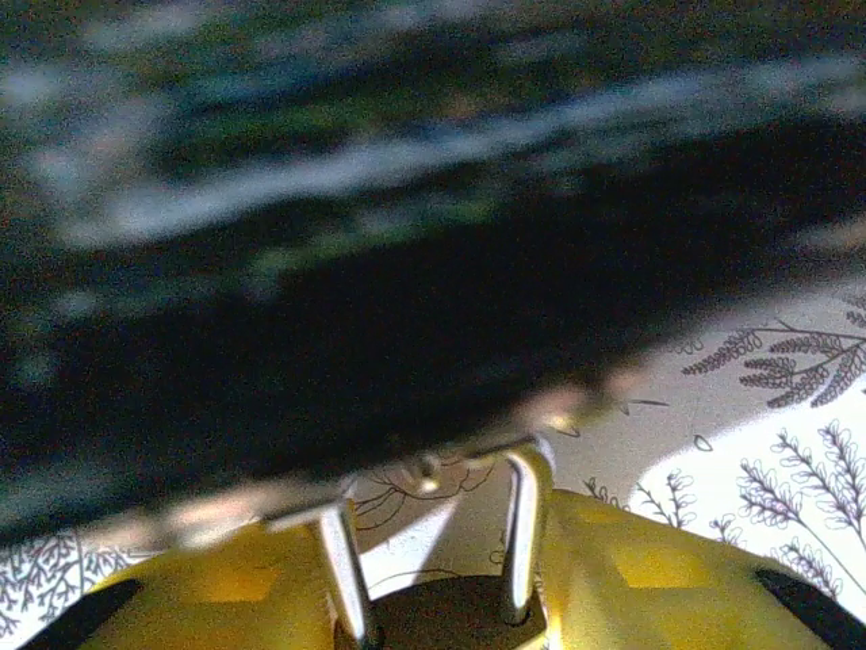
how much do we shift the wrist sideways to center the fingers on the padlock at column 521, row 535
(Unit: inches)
Right 0.5in
